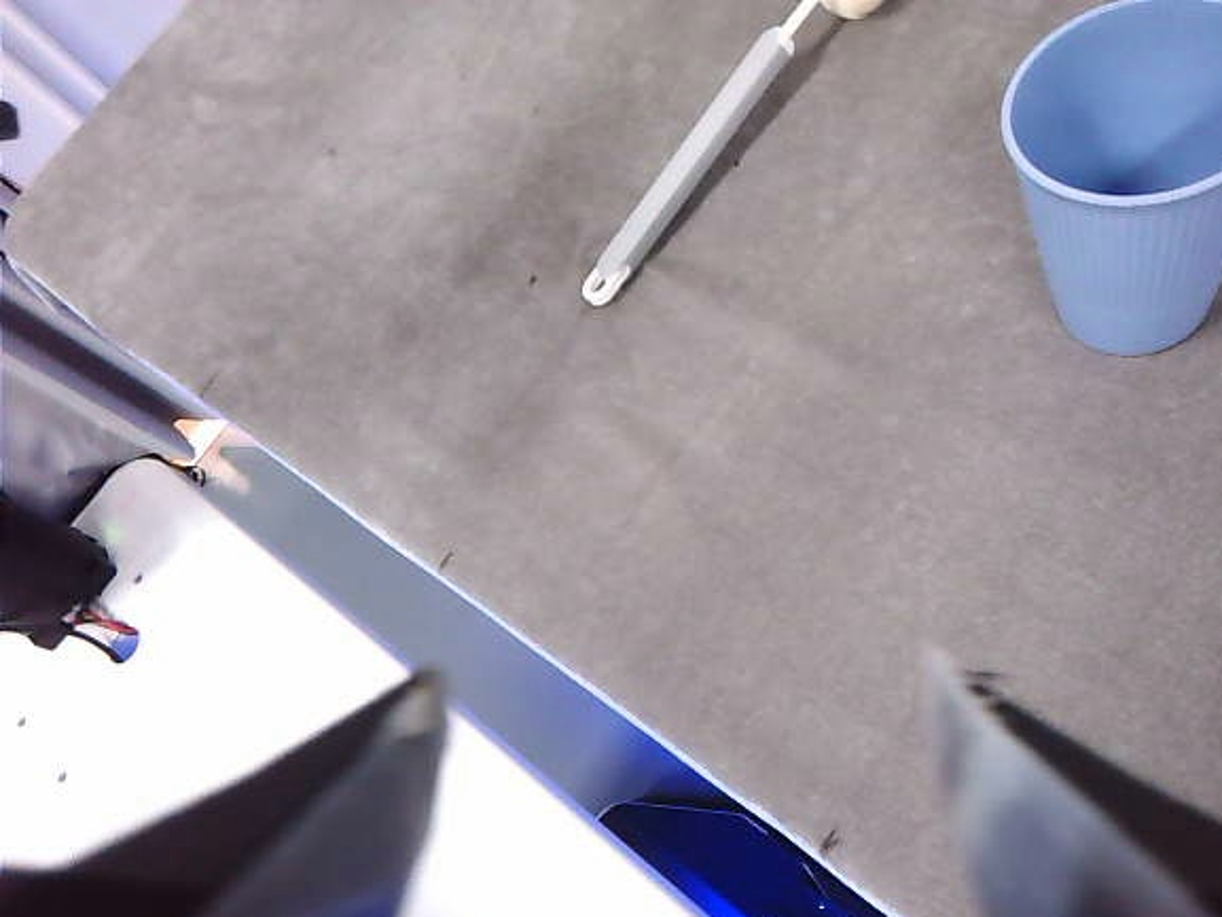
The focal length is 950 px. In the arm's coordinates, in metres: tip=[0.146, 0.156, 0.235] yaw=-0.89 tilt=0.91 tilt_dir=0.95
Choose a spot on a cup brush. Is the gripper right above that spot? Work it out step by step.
Cup brush: pixel (691, 174)
Going straight down, the gripper lands at: (900, 885)
Gap right in the image ≈ -0.068 m
Gap up in the image ≈ 0.327 m
Image right, in the arm's axes = (cos(yaw), sin(yaw)) = (cos(-0.89), sin(-0.89)) = (0.629, -0.777)
Image up, in the arm's axes = (-sin(yaw), cos(yaw)) = (0.777, 0.629)
Move = gap right · image right + gap up · image up = -0.068 · (0.629, -0.777) + 0.327 · (0.777, 0.629) = (0.211, 0.259) m
Goal = tip + move = (0.146, 0.156) + (0.211, 0.259) = (0.357, 0.415) m
Length of the move = √(0.211² + 0.259²) = 0.334 m
Lined up (within 0.02 m)? 0.334 ≥ 0.02, so no
